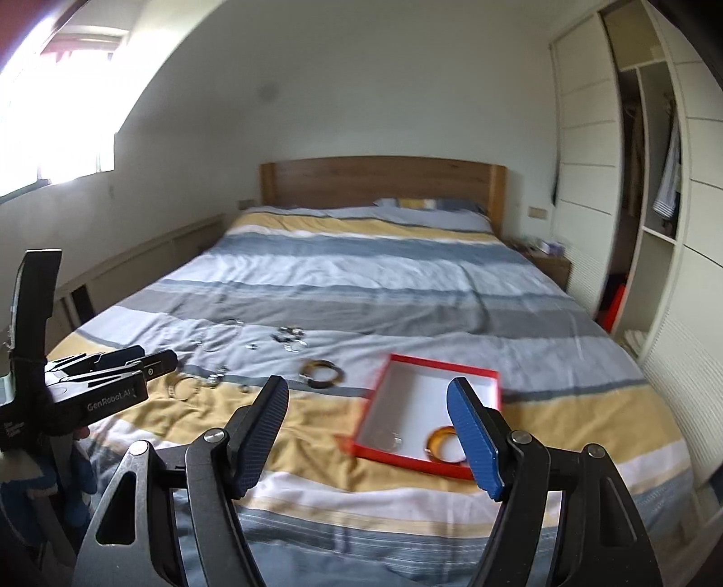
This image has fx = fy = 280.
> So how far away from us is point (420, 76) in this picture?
Roughly 149.1 cm from the viewpoint.
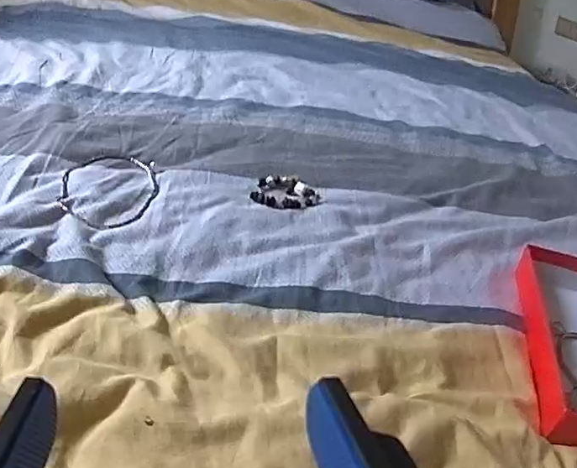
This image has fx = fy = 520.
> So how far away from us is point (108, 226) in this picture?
Roughly 43.6 cm from the viewpoint.
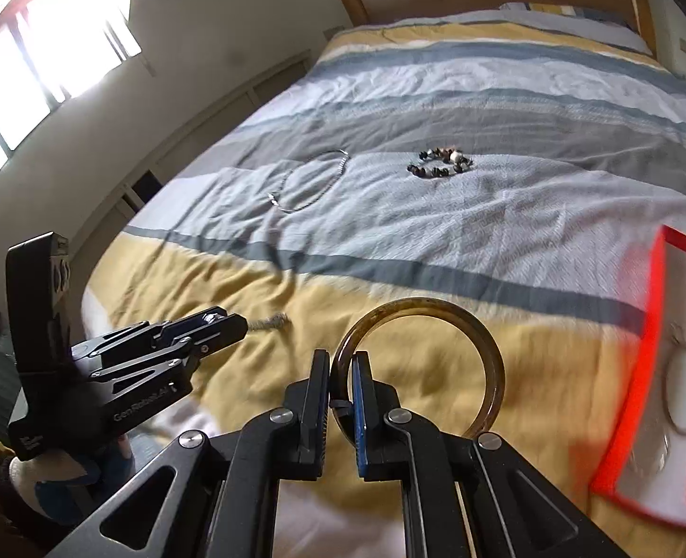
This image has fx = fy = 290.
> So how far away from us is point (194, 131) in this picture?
Roughly 123.1 cm from the viewpoint.
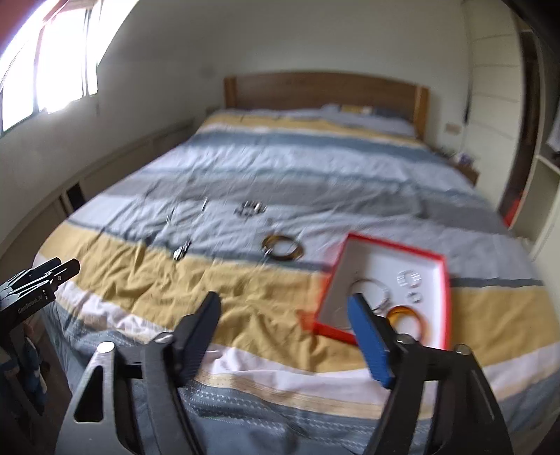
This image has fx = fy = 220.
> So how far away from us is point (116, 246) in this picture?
Roughly 43.0 cm from the viewpoint.
